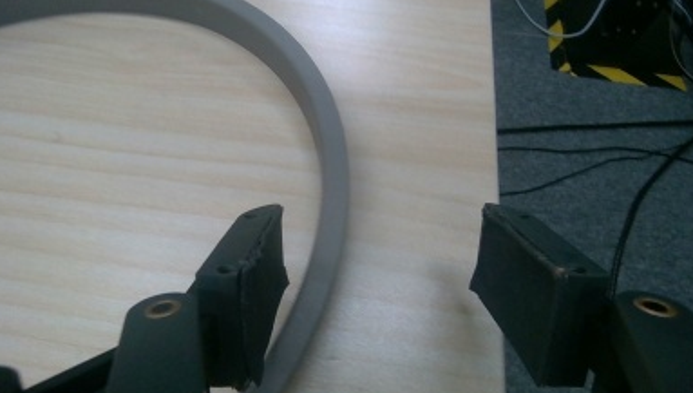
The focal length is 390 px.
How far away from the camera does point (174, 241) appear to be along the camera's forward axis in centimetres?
12.3

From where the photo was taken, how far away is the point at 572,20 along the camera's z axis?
1124mm

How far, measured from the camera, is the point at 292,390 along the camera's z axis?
0.338 feet

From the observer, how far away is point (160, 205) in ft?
0.423

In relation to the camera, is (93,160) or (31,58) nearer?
(93,160)

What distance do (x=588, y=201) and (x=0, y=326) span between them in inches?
39.41

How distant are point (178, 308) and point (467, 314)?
8.0cm

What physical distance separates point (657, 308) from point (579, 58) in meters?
1.220

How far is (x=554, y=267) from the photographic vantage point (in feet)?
0.225

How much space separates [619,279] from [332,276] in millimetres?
908

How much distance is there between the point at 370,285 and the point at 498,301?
0.041 meters

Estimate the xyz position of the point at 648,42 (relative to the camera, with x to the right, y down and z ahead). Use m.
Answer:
(0.838, -0.427, 1.094)

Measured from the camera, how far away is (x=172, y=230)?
12.5 centimetres

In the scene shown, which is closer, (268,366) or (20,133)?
(268,366)

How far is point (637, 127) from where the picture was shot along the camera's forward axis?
3.207ft

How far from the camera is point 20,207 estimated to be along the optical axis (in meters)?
0.128

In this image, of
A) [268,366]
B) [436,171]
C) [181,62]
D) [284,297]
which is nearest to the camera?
[268,366]

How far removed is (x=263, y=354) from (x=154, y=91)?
0.118 metres

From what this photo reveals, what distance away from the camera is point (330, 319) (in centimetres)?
11.2

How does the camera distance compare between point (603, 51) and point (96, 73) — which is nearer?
point (96, 73)

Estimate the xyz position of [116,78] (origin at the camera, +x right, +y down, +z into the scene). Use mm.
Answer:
(-91, -46, 155)

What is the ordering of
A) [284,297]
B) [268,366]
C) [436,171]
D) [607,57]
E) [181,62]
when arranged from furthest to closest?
[607,57] → [181,62] → [436,171] → [284,297] → [268,366]

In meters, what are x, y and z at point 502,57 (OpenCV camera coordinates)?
(0.422, -0.378, 1.071)
